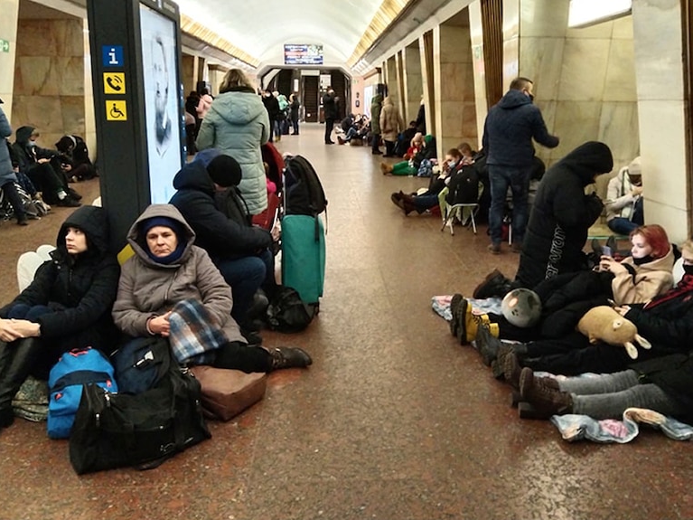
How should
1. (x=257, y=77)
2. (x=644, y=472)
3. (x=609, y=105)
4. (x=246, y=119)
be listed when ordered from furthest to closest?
(x=257, y=77) → (x=609, y=105) → (x=246, y=119) → (x=644, y=472)

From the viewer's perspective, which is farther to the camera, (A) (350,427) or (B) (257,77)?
(B) (257,77)

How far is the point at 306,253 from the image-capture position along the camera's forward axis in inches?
196

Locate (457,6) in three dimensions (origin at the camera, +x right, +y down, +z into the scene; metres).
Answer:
(1.86, -4.23, 11.42)

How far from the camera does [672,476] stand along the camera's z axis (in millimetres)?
2977

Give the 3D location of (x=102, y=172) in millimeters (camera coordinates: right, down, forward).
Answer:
(-1365, -490, 3867)

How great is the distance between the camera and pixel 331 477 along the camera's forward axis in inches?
117

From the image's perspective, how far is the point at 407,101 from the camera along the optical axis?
1898 centimetres

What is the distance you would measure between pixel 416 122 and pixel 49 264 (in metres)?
13.8

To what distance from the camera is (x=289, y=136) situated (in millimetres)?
28563

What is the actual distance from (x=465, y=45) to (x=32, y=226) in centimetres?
854

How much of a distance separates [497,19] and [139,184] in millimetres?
6712

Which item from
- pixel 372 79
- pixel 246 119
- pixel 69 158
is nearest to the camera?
pixel 246 119

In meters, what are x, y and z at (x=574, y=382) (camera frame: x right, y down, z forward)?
(1.19, 0.64, 3.57)

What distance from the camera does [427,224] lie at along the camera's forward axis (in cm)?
865

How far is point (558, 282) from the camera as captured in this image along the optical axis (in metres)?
4.50

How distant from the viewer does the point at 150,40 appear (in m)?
4.13

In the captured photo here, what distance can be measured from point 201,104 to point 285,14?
84.1 feet

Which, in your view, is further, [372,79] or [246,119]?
[372,79]

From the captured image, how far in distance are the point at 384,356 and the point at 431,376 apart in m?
0.42

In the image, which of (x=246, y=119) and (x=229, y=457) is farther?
(x=246, y=119)

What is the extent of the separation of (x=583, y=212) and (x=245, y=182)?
8.50 feet

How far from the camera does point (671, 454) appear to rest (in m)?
3.15
